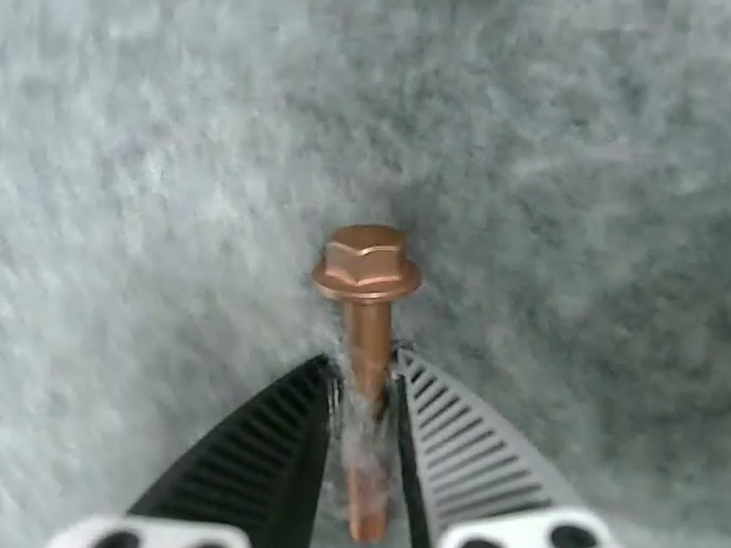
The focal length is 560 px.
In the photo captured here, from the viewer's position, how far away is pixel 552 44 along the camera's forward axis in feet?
0.31

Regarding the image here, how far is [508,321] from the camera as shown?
111 millimetres

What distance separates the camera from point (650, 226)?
0.10 meters

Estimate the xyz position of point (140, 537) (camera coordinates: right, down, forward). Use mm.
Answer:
(-30, 36, 76)

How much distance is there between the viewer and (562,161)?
100 mm

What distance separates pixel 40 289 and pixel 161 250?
0.114 feet

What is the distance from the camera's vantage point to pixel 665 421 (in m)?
0.11

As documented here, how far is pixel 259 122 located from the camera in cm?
11.0

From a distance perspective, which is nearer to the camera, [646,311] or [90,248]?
[646,311]

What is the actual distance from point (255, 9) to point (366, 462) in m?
0.09

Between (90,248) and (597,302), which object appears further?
(90,248)

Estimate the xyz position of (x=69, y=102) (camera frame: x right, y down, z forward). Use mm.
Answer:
(-61, -35, 117)

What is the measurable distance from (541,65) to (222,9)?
0.06 meters

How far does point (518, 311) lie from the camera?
11.0 cm

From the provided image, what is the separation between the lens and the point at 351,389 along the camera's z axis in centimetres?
11.4

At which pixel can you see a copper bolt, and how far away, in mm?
(366, 345), 108 mm

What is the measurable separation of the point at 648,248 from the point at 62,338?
130mm

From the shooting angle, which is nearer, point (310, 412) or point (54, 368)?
point (310, 412)
